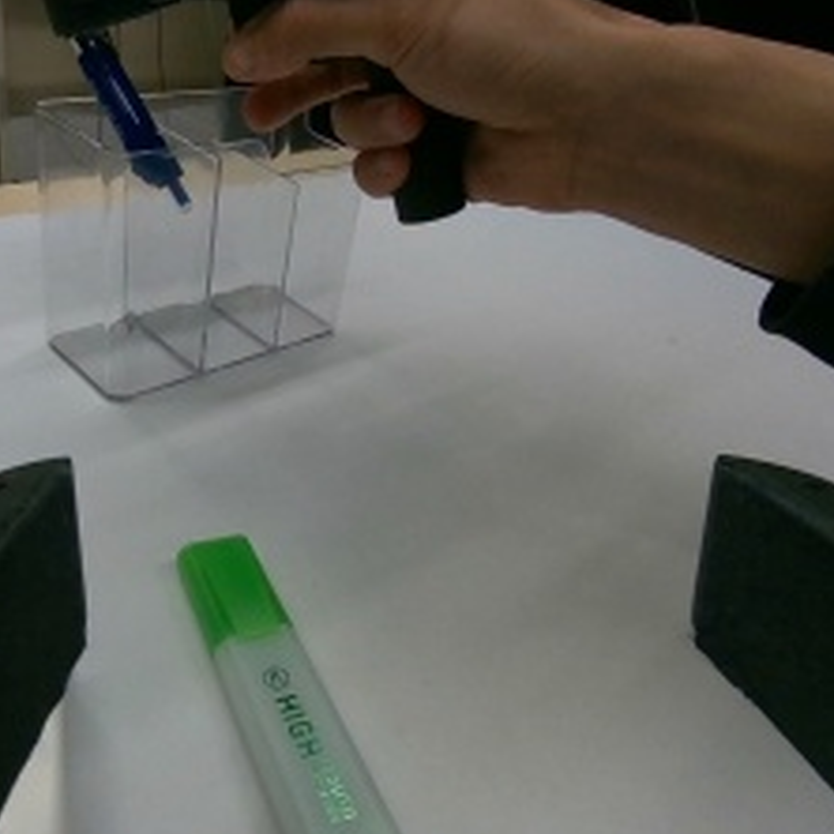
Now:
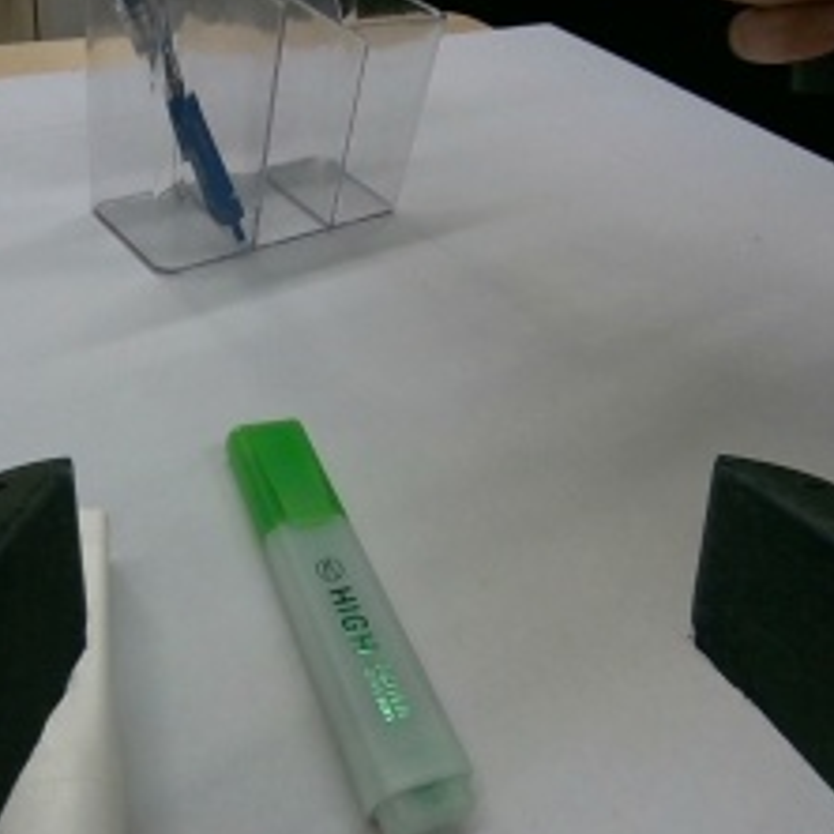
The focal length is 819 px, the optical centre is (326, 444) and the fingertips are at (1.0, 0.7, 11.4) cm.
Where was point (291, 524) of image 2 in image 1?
[239, 636]
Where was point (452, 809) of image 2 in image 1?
out of view
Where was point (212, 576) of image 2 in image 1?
[164, 691]
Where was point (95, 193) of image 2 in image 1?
[50, 327]
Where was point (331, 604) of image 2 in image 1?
[278, 712]
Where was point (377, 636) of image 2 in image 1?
[323, 741]
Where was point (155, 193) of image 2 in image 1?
[107, 325]
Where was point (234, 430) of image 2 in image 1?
[184, 548]
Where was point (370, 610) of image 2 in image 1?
[315, 716]
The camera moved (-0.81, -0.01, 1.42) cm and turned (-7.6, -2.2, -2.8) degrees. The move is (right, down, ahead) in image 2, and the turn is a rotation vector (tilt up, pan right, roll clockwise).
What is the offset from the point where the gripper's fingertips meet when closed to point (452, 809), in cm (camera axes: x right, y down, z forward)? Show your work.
In image 1: out of view, so can't triangulate
Depth ≈ 17.3 cm
Right of the camera = (x - centre x) * depth / focal length = (452 - 326) * 17.3 / 819 = 2.7 cm
Down from the camera = (y - centre y) * depth / focal length = (809 - 444) * 17.3 / 819 = 7.7 cm
From the fingertips = (right, down, depth) - fingertips = (2.7, 7.7, 17.3) - (1.0, 0.7, 11.4) = (1.7, 7.0, 5.9) cm
If I closed now, would that point be between the fingertips? no
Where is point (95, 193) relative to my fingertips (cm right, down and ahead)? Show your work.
In image 1: (50, 327)
Lens distortion: small
Corrected for the turn = (50, 327) rotated by (7.6, 2.2, 2.8) degrees = (86, 203)
Shift in y = 203 - 193 = 10 px
Pixels from centre = 203 - 444 = -241 px
Depth = (focal length * move down - pixels from centre * move ahead) / shift = (819 * (-0.01) - (-241) * 1.42) / 10 = (-8.19 - (-342.22)) / 10 = 334.03 / 10 = 33.4 cm
Right of the camera = (x - centre x) * depth / focal length = (95 - 326) * 33.4 / 819 = -9.4 cm
Down from the camera = (y - centre y) * depth / focal length = (193 - 444) * 33.4 / 819 = -10.2 cm
From the fingertips = (right, down, depth) - fingertips = (-9.4, -10.2, 33.4) - (1.0, 0.7, 11.4) = (-10.4, -10.9, 22.0) cm
If I closed now, would that point be between the fingertips? no
